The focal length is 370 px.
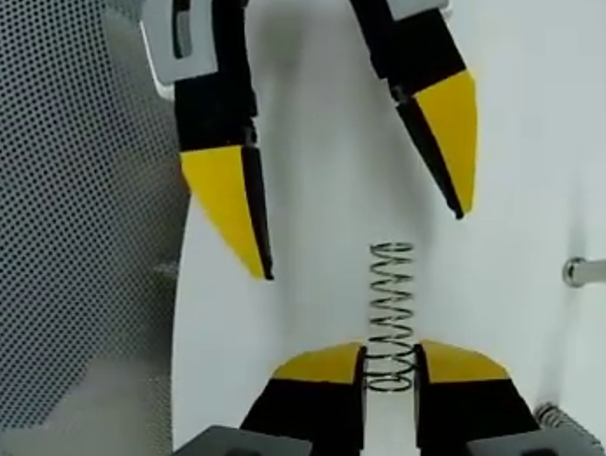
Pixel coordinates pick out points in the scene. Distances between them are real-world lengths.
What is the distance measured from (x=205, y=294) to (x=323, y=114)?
0.12 m

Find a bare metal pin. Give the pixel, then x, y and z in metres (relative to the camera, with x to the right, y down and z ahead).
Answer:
[603, 271], at (0.128, 0.024, 0.122)

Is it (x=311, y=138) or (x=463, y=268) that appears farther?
(x=311, y=138)

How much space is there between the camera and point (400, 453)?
0.543 ft

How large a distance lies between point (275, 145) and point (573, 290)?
0.18 metres

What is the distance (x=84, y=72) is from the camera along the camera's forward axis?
0.18 metres

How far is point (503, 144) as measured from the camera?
0.17m

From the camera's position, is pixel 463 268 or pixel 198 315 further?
pixel 198 315

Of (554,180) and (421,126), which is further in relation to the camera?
(554,180)

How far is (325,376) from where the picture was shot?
0.296ft

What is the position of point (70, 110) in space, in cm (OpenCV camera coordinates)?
(-13.9, -6.1, 17.8)

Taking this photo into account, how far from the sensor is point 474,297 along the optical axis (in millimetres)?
168

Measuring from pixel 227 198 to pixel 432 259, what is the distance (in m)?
0.11

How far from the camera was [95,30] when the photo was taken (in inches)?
6.79

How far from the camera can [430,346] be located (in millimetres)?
103

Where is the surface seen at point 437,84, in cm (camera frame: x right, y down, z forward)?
(4.0, -4.3, 10.0)

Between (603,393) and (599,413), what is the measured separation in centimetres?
1.2

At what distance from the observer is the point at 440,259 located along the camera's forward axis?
6.86 inches

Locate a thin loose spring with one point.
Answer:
[390, 285]
